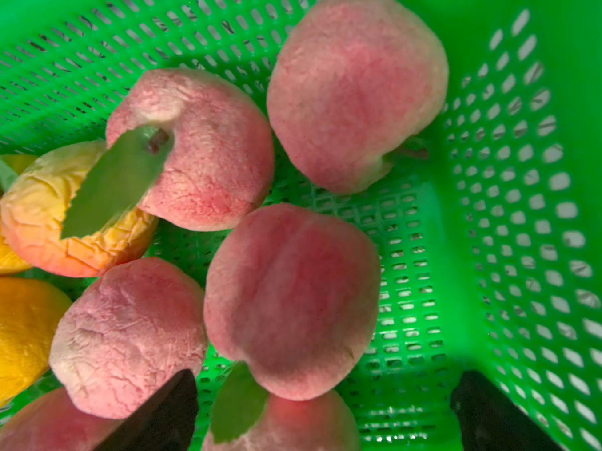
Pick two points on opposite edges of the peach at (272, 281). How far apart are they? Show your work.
Physical size ≈ 6.4 cm
Endpoints: (220, 247), (367, 345)
Apparent size = √((367 - 220)² + (345 - 247)²) = 177 px
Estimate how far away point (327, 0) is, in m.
0.10
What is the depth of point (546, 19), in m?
0.08
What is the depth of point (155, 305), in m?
0.13
